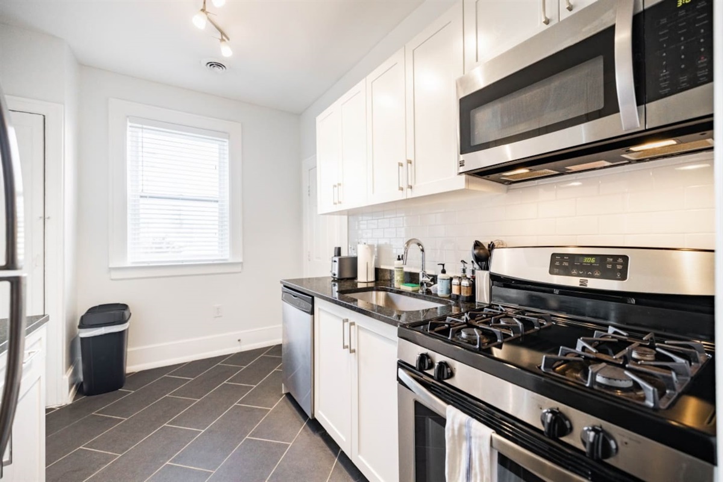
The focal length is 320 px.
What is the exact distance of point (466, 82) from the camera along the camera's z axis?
142cm

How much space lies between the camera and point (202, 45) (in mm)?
2648

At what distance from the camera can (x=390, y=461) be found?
54.7 inches

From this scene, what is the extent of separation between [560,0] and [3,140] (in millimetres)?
1616

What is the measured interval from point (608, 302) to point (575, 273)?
0.14 meters

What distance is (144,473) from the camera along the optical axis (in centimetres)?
174

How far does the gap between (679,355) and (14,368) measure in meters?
1.49

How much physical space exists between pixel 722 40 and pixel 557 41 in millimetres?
702

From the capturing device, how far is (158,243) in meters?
3.28

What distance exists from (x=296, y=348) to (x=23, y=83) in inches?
111

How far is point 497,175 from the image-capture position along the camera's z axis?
4.94ft

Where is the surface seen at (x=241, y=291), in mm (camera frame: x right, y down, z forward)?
(-1375, 582, 3715)

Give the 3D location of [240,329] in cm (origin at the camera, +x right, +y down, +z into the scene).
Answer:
(-137, 100, 369)

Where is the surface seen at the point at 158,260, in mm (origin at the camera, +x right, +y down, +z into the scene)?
(-2043, 197, 3273)

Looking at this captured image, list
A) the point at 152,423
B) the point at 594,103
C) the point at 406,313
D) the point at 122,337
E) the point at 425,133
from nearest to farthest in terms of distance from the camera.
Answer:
the point at 594,103 → the point at 406,313 → the point at 425,133 → the point at 152,423 → the point at 122,337

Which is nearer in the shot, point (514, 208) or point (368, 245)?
point (514, 208)

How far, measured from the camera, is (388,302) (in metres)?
2.23

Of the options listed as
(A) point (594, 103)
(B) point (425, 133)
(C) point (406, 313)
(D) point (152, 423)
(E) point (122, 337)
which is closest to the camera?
(A) point (594, 103)

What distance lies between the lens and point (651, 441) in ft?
2.04

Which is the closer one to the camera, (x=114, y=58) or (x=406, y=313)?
(x=406, y=313)

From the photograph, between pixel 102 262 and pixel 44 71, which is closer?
pixel 44 71

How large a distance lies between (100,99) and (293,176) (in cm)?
195

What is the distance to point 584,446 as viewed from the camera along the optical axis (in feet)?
2.34
